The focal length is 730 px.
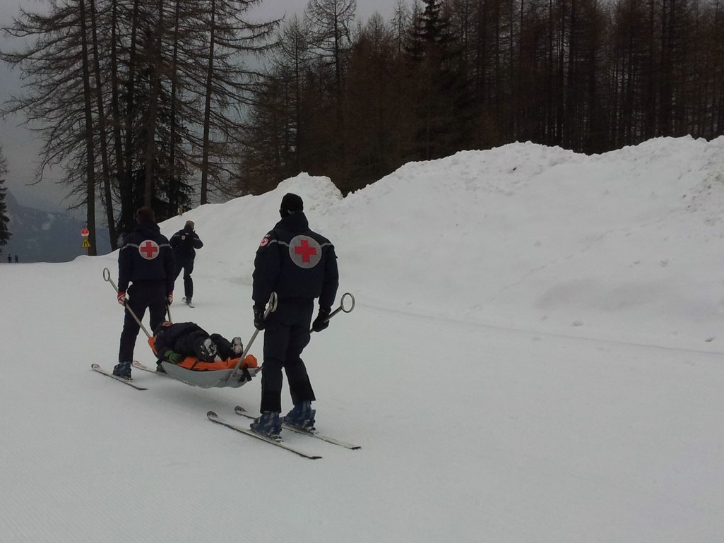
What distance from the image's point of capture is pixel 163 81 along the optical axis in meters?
31.7

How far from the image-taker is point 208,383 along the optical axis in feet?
21.6

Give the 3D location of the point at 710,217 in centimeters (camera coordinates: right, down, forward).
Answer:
(591, -89, 1332)

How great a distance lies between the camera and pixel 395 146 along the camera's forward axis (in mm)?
30661

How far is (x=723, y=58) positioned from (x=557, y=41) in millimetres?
11665

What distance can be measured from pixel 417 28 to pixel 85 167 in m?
18.0

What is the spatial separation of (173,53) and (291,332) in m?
28.6

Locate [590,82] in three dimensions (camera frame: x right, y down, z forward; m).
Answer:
(12.14, -10.09, 41.72)

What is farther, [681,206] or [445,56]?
[445,56]

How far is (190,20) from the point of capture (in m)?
31.8

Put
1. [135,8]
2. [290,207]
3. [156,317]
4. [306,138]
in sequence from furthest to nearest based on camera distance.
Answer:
[306,138] > [135,8] > [156,317] > [290,207]

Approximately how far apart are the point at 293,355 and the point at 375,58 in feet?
111

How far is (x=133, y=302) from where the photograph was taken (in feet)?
26.9

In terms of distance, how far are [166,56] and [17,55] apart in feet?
21.0

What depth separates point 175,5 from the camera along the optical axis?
31.8 metres

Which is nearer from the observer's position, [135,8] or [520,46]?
[135,8]

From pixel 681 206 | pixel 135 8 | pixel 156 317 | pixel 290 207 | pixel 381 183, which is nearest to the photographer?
pixel 290 207

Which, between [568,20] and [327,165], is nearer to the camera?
[327,165]

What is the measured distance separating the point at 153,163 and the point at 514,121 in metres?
19.9

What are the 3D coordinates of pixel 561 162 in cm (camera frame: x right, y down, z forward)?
(463, -253, 1804)

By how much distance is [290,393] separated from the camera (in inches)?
254

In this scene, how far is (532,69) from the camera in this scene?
136 feet

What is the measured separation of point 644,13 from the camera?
42013 mm
